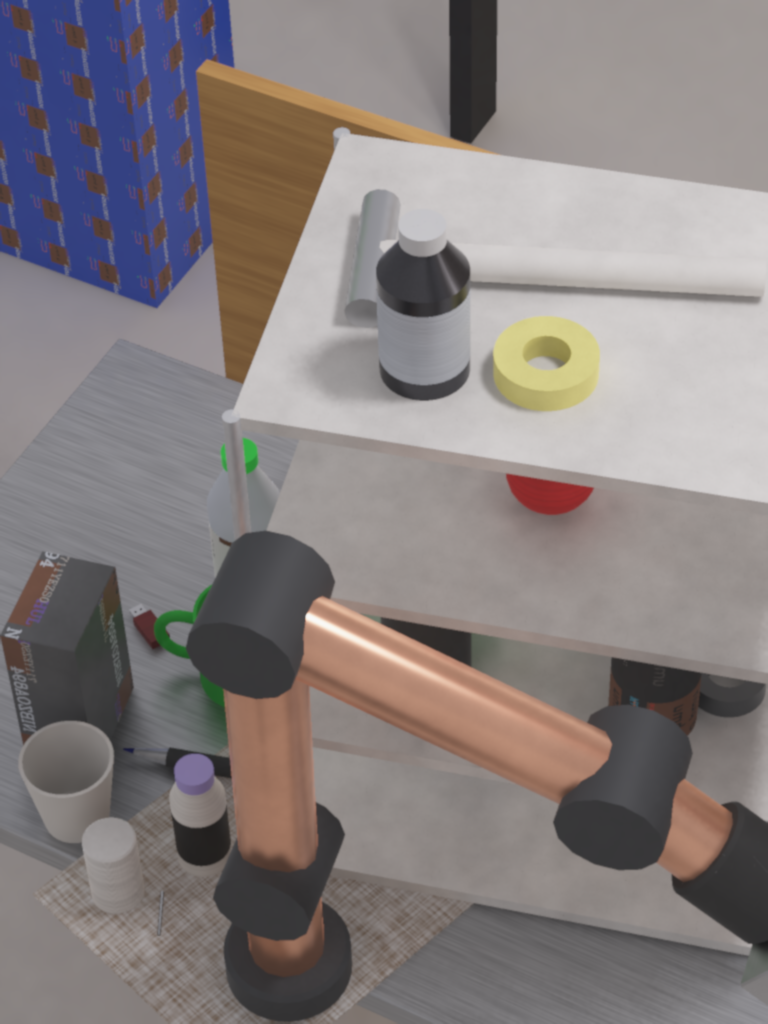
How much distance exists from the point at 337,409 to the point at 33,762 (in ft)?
1.740

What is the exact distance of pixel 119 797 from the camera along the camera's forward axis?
213.4cm

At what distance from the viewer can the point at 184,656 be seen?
220.4 cm

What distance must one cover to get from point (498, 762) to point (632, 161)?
88.68 inches

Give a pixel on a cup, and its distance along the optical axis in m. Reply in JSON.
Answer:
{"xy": [68, 776], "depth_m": 2.124}

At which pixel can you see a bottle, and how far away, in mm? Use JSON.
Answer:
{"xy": [423, 310], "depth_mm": 1646}

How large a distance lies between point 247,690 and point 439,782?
1.503ft

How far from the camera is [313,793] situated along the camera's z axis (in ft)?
6.042

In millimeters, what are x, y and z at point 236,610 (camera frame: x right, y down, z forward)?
(-93, 62, 1654)

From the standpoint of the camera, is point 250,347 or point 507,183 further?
point 250,347

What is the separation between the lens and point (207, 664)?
5.534 ft

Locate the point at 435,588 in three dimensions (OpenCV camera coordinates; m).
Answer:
(0.036, 0.053, 1.819)

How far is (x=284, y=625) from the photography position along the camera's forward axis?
1.658 meters

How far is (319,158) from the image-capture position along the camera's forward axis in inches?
97.22

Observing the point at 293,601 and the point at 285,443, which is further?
the point at 285,443

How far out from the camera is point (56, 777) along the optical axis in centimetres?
211.9

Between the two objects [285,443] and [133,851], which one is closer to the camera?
[133,851]

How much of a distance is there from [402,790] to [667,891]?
0.753 ft

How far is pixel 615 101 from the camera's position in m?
3.920
